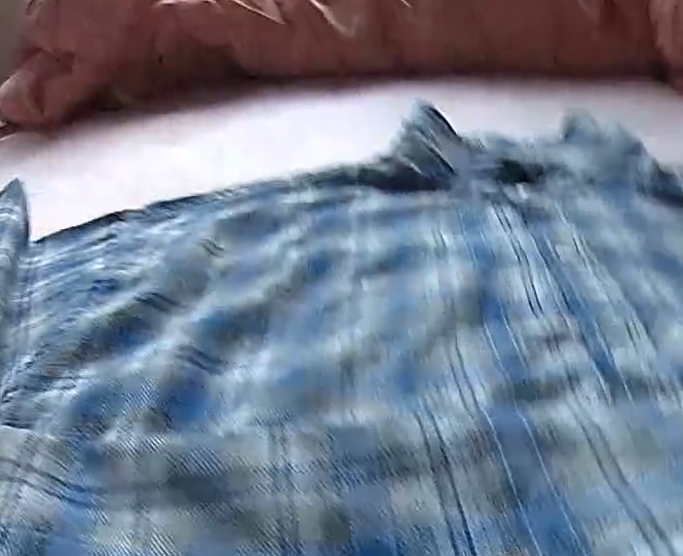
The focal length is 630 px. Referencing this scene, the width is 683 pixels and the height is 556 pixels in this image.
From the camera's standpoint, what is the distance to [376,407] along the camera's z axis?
8.36 inches

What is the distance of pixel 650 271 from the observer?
0.302m

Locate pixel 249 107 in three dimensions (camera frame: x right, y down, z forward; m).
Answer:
(-0.109, -0.188, 0.682)

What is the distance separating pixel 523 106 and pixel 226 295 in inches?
18.10

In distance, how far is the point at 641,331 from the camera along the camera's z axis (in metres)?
0.247

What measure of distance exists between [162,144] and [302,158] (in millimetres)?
166

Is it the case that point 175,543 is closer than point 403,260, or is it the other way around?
point 175,543

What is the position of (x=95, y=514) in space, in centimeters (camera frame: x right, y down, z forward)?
(-7.6, 6.4, 16.7)

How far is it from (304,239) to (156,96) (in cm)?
55.6

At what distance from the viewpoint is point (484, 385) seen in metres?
0.217

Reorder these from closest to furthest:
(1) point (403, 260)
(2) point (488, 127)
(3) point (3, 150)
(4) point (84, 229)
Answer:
(1) point (403, 260)
(4) point (84, 229)
(2) point (488, 127)
(3) point (3, 150)

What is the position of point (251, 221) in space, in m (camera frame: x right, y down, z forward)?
(-0.054, -0.034, 0.368)

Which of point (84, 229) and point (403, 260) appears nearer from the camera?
point (403, 260)

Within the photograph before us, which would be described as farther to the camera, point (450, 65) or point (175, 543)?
point (450, 65)

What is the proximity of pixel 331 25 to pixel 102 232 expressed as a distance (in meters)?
0.502

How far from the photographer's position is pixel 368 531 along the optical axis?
0.151 metres

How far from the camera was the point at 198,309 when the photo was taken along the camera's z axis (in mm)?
284

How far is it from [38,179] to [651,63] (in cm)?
79.0

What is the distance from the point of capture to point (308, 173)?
1.413 ft

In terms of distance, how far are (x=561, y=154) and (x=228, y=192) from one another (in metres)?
0.240

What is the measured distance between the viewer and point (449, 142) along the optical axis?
45.3cm

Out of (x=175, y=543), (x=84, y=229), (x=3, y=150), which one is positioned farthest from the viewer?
(x=3, y=150)

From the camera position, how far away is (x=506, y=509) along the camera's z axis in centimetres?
14.5
